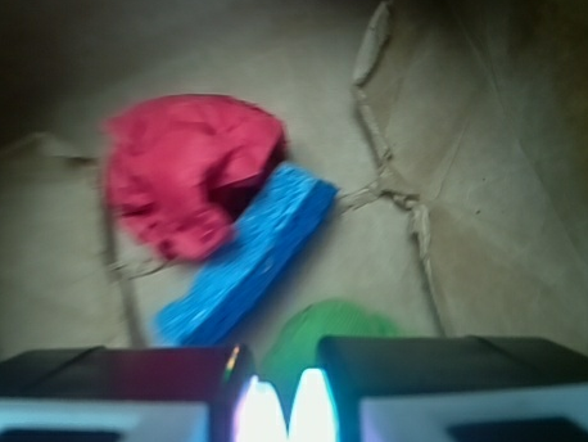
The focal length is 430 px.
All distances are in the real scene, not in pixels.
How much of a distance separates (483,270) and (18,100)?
0.595ft

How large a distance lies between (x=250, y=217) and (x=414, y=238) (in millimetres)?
62

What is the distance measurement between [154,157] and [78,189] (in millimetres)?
52

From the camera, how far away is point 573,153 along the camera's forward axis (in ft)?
0.499

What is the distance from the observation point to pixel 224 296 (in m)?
0.121

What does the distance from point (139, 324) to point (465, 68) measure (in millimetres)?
151

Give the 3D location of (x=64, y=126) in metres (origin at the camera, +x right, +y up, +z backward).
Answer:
(-0.087, 0.036, -0.154)

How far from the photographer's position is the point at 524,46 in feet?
0.500

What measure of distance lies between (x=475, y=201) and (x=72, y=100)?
15.5cm

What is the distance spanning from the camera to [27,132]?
0.152m

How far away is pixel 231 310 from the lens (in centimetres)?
12.5

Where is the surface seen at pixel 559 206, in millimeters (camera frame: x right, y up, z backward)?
(96, 5, -154)

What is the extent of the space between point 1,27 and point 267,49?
0.093m

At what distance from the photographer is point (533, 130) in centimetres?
15.7

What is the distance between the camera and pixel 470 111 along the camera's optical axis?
0.520ft

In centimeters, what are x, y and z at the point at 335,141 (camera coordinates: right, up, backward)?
(1.6, 2.9, -15.8)

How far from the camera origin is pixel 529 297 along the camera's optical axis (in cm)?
14.9

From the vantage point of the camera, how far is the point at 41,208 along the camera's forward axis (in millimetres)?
148
